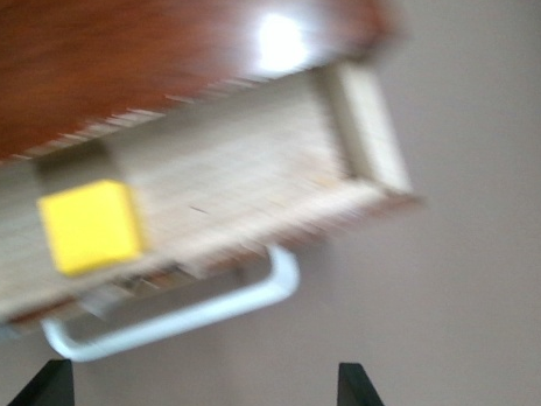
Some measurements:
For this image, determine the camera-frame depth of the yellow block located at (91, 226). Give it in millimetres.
Roughly 267 millimetres
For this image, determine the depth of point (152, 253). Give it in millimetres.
Roughly 297 millimetres
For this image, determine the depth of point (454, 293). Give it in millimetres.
Roughly 466 millimetres
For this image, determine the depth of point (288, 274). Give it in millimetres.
Roughly 301 millimetres
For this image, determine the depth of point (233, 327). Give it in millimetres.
Roughly 444 millimetres
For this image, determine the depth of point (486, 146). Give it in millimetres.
Roughly 474 millimetres
